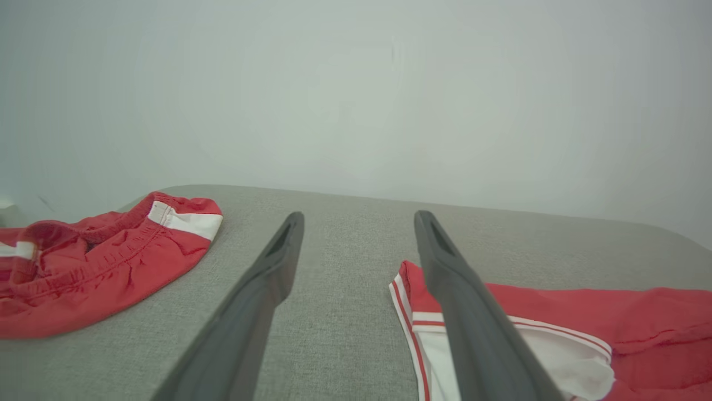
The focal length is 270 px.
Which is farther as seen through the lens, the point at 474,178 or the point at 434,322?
the point at 474,178

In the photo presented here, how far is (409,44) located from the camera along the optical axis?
20.12 inches

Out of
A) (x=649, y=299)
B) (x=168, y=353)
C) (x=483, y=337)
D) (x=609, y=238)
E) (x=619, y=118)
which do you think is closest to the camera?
(x=483, y=337)

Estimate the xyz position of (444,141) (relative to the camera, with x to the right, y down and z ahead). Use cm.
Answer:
(19.8, -15.5, 59.4)

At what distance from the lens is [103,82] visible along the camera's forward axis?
0.542 metres

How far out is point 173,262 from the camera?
0.889 feet

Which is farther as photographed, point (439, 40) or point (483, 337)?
point (439, 40)

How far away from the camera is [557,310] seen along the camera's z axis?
0.757 feet

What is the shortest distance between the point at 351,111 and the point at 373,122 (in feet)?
0.172

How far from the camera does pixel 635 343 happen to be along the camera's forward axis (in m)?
0.209

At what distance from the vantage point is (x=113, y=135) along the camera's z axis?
1.934ft

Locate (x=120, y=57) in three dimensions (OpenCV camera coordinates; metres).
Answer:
(-0.478, -0.312, 0.522)

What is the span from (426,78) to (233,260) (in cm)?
49.1

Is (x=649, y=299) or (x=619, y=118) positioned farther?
(x=619, y=118)

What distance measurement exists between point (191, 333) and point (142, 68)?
0.586 m

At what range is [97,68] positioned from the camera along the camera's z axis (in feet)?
1.738

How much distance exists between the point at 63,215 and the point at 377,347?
92.1 centimetres

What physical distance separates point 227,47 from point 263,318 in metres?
0.610

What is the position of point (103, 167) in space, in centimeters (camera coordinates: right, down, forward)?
(-60.4, -10.5, 62.1)

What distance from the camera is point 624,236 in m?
0.442

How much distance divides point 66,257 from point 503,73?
2.394ft

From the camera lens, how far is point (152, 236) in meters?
0.279

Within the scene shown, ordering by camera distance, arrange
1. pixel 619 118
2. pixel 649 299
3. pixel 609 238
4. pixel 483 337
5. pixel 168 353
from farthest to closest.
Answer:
pixel 619 118 > pixel 609 238 > pixel 649 299 > pixel 168 353 > pixel 483 337
